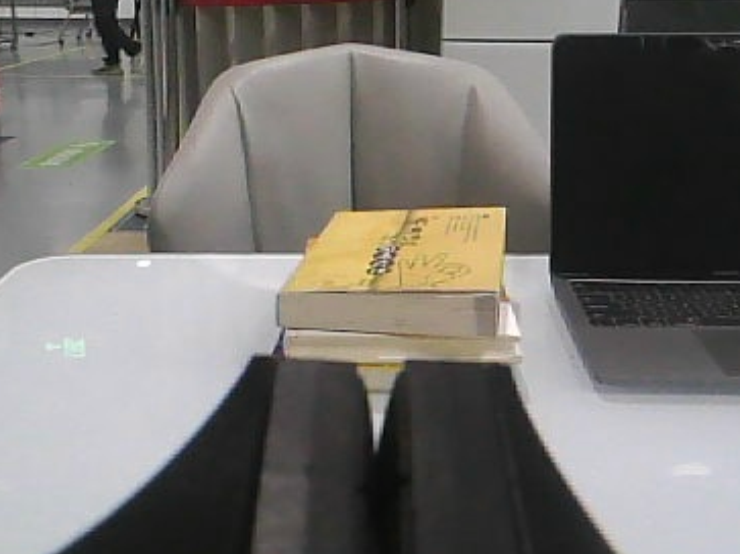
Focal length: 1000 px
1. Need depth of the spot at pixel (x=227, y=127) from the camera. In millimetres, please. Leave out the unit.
1139
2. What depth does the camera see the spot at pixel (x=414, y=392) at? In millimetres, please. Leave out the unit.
109
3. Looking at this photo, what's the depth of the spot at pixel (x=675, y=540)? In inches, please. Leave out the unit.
19.5
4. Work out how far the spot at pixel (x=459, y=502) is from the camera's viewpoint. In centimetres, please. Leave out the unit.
8.9
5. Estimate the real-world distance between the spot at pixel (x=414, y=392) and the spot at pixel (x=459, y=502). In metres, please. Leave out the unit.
0.021
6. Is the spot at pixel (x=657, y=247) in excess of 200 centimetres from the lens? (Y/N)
N.
